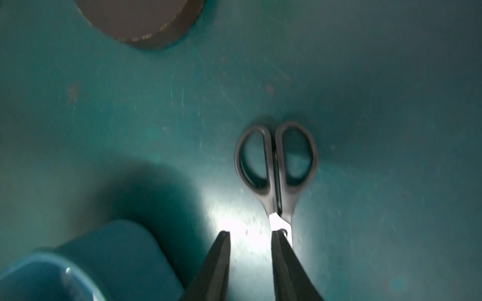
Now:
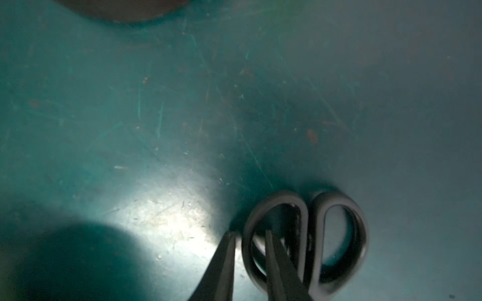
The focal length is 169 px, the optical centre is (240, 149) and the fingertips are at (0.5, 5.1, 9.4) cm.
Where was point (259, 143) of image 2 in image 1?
[238, 99]
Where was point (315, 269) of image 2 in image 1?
[280, 175]
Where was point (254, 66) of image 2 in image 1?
[229, 54]
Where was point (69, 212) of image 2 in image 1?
[143, 158]
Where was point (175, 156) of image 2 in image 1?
[193, 116]
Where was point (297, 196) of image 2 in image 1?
[261, 125]
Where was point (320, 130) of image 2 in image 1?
[274, 84]
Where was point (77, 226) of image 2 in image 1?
[148, 166]
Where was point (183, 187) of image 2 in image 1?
[200, 135]
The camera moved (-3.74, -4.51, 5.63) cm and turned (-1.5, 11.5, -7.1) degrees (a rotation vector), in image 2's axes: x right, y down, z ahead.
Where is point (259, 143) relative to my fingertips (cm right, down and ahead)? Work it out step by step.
Same point in image 1: (238, 99)
Lens distortion: small, but non-square pixels can throw off triangulation
Depth ≈ 9.4 cm
Right of the camera = (x - centre x) * depth / focal length = (259 - 240) * 9.4 / 169 = 1.1 cm
Down from the camera = (y - centre y) * depth / focal length = (143 - 149) * 9.4 / 169 = -0.3 cm
From the fingertips = (right, down, depth) - fingertips = (1.1, -0.3, 9.4) - (0.5, 5.1, 9.4) = (0.6, -5.4, 0.0) cm
Would closing now pinch that exact spot? no
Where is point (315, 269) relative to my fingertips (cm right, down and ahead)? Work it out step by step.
Same point in image 1: (280, 175)
Lens distortion: small
With the camera's turn undone = (280, 175) rotated by (1.5, -11.5, 7.1) degrees = (242, 172)
Disparity in y = 172 - 269 = -97 px
Pixels from centre = 172 - 149 = 23 px
Depth = (focal length * move down - pixels from centre * move ahead) / disparity = (169 * (-4.51) - 23 * 5.63) / (-97) = (-762.19 - 129.49) / (-97) = -891.68 / (-97) = 9.2 cm
Right of the camera ≈ 4.1 cm
Down from the camera ≈ 6.1 cm
From the fingertips = (right, down, depth) - fingertips = (4.1, 6.1, 9.2) - (0.5, 5.1, 9.4) = (3.6, 1.0, -0.2) cm
Would closing now pinch that exact spot? maybe
